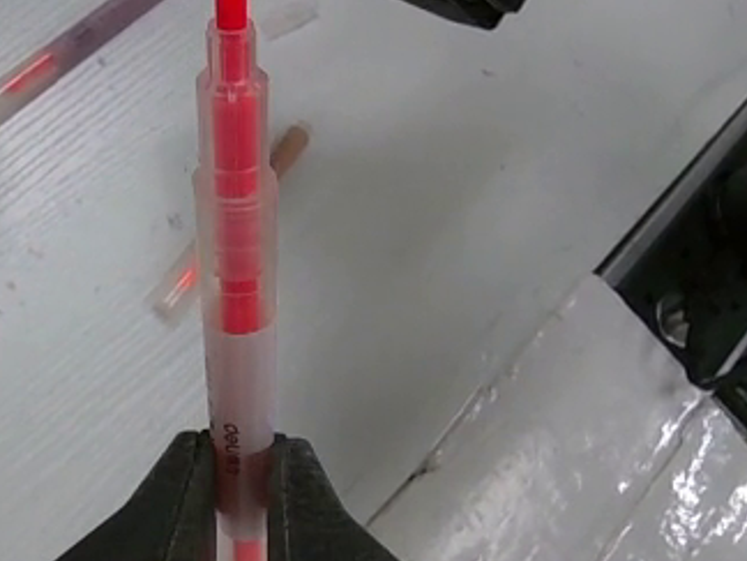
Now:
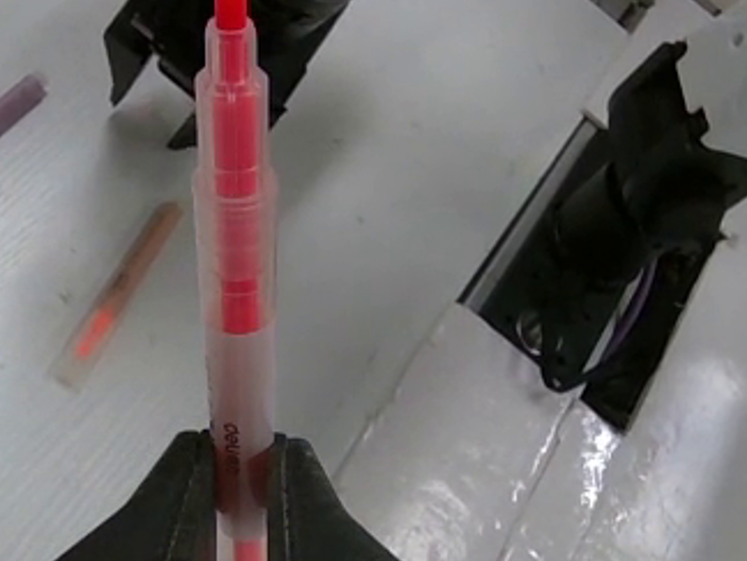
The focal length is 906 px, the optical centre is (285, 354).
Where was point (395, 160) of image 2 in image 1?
[549, 101]
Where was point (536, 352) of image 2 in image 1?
[672, 339]
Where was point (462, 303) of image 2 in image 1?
[599, 275]
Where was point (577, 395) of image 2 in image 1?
[710, 392]
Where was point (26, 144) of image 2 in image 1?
[148, 42]
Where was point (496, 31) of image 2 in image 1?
out of view
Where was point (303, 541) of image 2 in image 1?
on the gripper
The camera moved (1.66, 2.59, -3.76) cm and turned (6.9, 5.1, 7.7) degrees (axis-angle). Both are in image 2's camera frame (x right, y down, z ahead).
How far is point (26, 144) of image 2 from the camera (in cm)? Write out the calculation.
Match in image 1: (148, 42)
Lens distortion: small
With the camera's turn undone = (148, 42) rotated by (-6.9, -5.1, -7.7) degrees = (37, 181)
Parallax in y = 181 - 144 = 37 px
Pixels from centre = 181 - 354 = -173 px
Depth = (focal length * move down - pixels from centre * move ahead) / parallax = (906 * 2.59 - (-173) * (-3.76)) / 37 = (2346.54 - 650.48) / 37 = 1696.06 / 37 = 45.8 cm
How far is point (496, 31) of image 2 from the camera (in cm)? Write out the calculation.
Match in image 1: out of view, so can't triangulate
Depth by eye ≈ 63.1 cm
